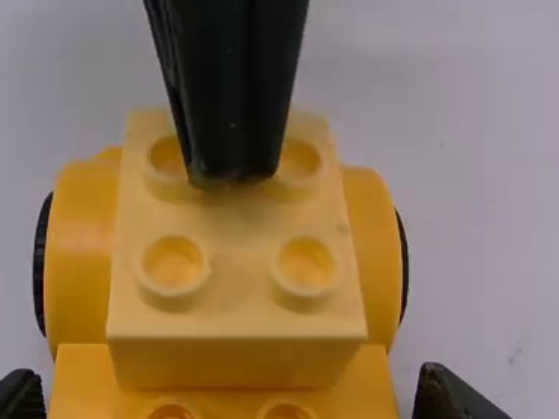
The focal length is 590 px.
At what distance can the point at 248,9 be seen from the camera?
64 mm

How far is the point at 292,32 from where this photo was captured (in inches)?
2.59

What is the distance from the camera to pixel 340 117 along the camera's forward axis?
156mm

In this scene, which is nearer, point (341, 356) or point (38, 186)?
point (341, 356)

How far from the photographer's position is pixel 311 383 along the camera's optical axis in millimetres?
84

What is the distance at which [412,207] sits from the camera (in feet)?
0.46

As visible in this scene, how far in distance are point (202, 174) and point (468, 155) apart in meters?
0.10

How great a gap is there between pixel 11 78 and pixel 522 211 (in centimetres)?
13.4

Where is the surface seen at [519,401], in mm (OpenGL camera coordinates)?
(44, -36, -116)

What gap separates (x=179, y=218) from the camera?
0.08m

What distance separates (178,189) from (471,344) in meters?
0.07

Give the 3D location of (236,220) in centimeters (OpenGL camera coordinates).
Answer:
(-0.6, -0.1, -7.8)

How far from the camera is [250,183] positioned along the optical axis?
0.08m

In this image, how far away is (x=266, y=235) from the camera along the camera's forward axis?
0.255 ft

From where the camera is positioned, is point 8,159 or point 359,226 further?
point 8,159

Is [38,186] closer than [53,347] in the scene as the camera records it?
No

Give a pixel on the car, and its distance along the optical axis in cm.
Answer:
(83, 253), 8.6 cm

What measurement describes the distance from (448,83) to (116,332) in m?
0.13
